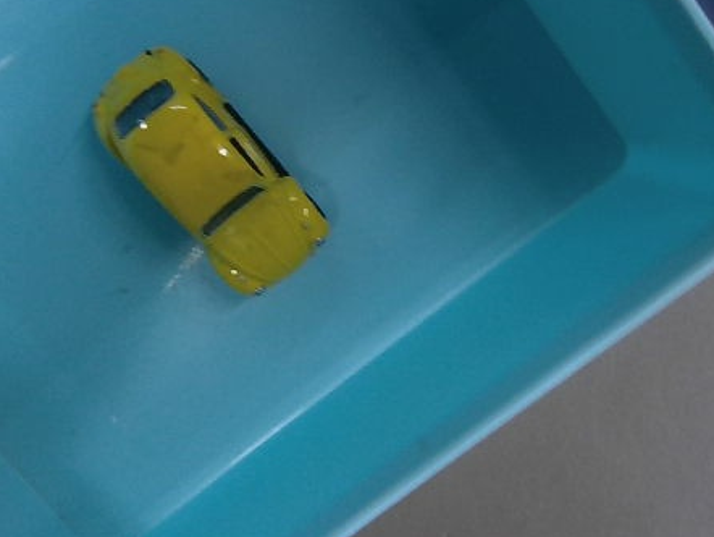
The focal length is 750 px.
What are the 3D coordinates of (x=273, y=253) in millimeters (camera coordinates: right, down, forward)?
(-34, -6, 301)

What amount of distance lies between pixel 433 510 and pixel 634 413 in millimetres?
104

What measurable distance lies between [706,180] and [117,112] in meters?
0.218

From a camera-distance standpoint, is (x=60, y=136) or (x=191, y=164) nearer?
(x=191, y=164)

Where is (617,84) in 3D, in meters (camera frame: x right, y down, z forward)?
(0.102, -0.072, 0.288)

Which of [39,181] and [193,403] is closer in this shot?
[39,181]

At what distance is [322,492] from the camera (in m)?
0.278

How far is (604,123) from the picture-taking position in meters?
0.320

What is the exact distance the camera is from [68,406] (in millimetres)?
333

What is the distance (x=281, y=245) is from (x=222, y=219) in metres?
0.027

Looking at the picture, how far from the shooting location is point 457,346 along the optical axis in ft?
0.981

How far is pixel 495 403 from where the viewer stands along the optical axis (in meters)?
0.247

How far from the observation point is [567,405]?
34.9 centimetres

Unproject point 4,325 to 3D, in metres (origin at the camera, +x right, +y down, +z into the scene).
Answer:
(-0.152, 0.025, 0.323)

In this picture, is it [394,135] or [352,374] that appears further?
[352,374]

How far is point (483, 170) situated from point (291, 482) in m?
0.152

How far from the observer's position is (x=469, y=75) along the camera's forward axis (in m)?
0.312

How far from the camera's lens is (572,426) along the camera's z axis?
0.352 m

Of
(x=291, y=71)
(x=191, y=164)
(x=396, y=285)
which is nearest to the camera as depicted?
(x=191, y=164)

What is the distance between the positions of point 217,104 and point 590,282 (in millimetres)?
158

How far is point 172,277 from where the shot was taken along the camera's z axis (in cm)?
32.4

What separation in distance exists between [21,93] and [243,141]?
0.096 metres

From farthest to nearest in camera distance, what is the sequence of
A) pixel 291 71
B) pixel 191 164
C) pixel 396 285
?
1. pixel 396 285
2. pixel 291 71
3. pixel 191 164
